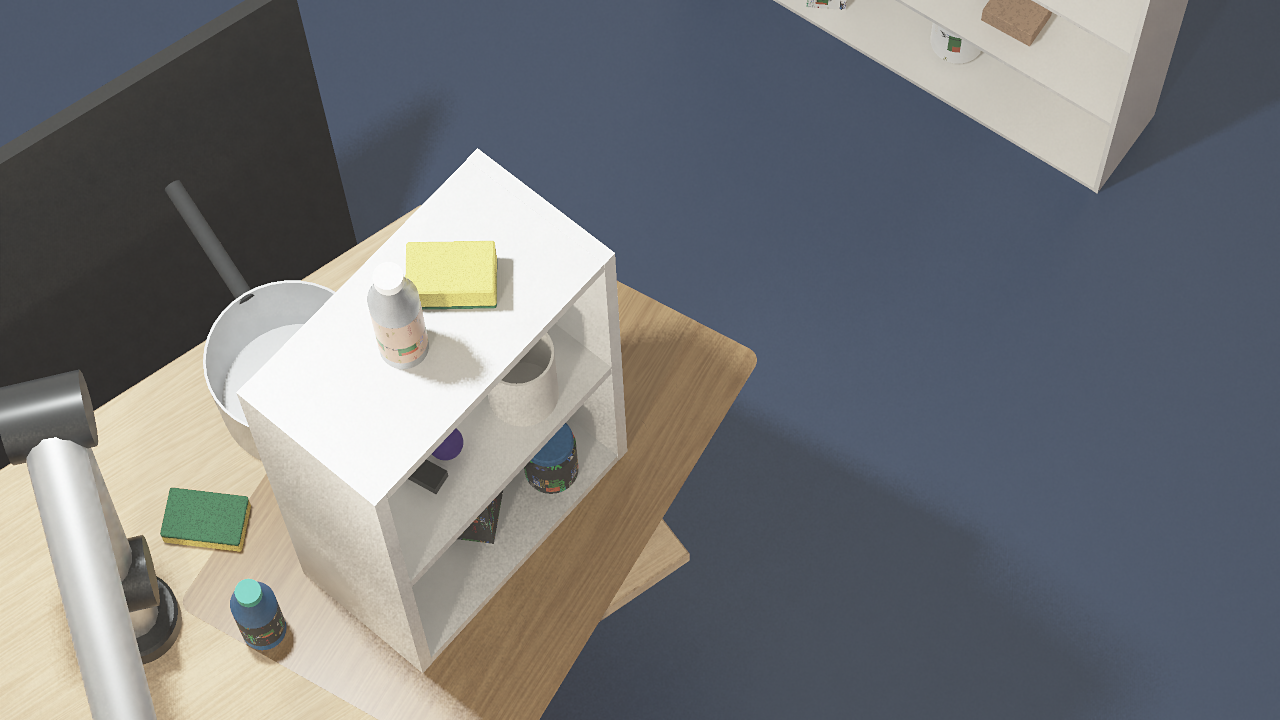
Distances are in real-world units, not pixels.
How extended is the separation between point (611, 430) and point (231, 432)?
0.466m

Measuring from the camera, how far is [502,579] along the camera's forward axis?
3367 millimetres

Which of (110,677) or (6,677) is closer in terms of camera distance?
(110,677)

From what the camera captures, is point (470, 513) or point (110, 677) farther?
point (470, 513)

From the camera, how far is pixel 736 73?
4.534m

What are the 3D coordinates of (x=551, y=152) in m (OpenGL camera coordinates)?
(-0.139, 0.327, -4.482)

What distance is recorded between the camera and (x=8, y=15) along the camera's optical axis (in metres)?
4.605

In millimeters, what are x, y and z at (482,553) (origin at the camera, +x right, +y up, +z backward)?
(-187, -230, -3381)

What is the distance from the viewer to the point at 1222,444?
4.257 m

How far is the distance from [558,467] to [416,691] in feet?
1.017

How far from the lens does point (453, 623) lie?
334.6 cm

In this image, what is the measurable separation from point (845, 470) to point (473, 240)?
1.402 meters

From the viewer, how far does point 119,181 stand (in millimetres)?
3666

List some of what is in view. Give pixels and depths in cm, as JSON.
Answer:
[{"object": "sponge", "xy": [453, 273], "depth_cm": 290.6}]

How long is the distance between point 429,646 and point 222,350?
45.0 centimetres

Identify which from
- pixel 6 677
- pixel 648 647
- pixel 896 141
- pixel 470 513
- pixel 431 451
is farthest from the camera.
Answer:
pixel 896 141

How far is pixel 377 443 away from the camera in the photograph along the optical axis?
2.874 m

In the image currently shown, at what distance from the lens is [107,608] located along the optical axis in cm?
293.9
